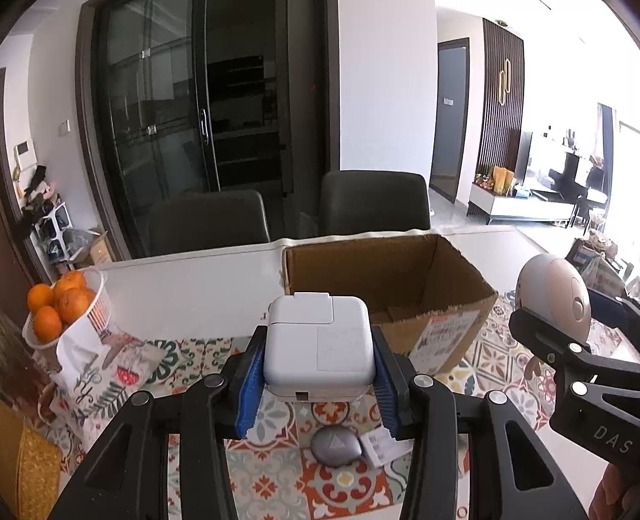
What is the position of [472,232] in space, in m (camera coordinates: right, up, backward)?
(0.475, 0.090, -0.707)

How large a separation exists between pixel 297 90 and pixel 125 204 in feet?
4.40

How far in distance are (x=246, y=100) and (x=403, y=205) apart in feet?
9.85

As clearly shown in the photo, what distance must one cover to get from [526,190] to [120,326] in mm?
3447

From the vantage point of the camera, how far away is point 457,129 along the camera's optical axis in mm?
3182

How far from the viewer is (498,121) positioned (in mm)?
2029

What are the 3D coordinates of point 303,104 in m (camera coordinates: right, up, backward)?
(-0.099, 0.948, -1.374)

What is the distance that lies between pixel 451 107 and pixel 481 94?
1275 millimetres

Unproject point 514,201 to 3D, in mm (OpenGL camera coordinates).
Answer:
(2095, 642, -2161)

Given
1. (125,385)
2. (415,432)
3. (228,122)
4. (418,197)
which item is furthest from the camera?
(228,122)

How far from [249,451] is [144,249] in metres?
1.82

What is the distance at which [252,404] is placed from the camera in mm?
76

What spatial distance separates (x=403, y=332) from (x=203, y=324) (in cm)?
35.3

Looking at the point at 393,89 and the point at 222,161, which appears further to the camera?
the point at 222,161

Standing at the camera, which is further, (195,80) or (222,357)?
(195,80)

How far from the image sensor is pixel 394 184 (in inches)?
32.76

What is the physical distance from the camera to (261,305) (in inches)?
18.58

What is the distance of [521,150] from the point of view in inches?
86.88

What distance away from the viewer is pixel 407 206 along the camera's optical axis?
0.84 meters

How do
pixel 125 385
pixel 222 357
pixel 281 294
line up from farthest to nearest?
1. pixel 281 294
2. pixel 222 357
3. pixel 125 385

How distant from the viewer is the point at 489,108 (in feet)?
6.39

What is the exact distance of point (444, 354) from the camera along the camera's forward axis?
0.989ft

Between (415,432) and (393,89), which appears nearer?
(415,432)
